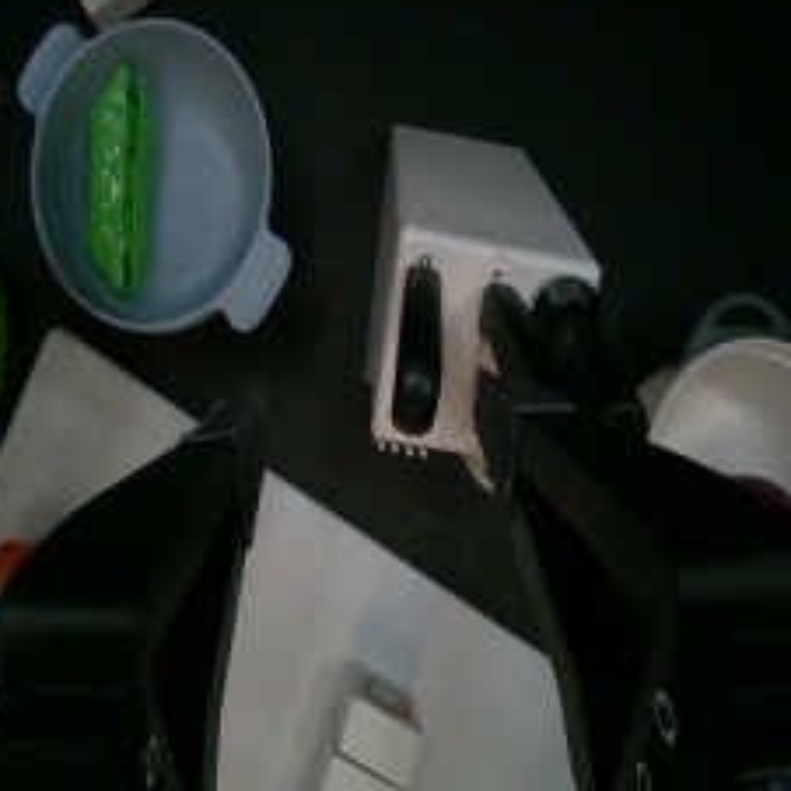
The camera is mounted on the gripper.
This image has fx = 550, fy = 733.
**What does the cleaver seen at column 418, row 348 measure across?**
1.1 cm.

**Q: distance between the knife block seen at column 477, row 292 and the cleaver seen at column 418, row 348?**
5.1 cm.

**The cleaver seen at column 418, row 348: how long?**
5.4 cm.

